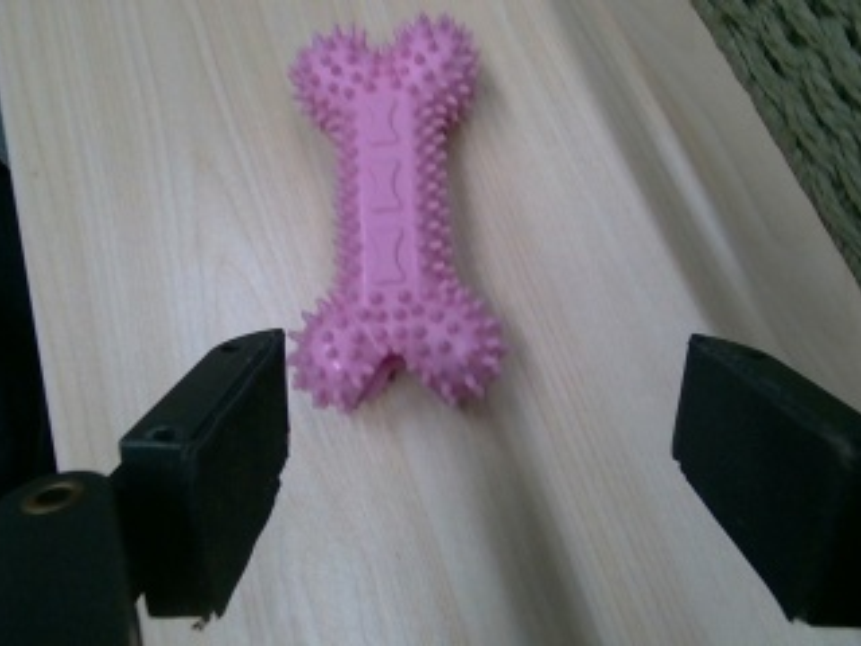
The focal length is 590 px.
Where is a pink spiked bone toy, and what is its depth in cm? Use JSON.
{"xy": [399, 316], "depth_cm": 15.1}
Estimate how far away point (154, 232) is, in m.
0.20
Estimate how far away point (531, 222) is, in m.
0.18
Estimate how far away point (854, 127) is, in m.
0.15
